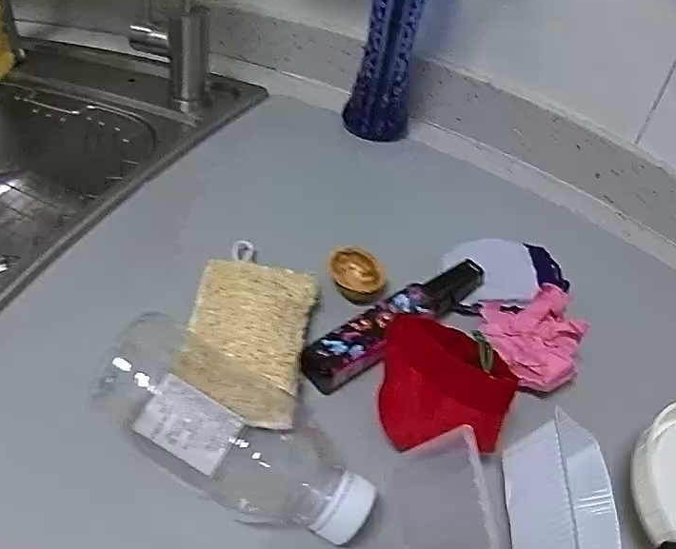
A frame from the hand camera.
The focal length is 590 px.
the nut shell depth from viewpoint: 35.5 cm
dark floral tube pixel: (x=351, y=348)
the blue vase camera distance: 42.8 cm
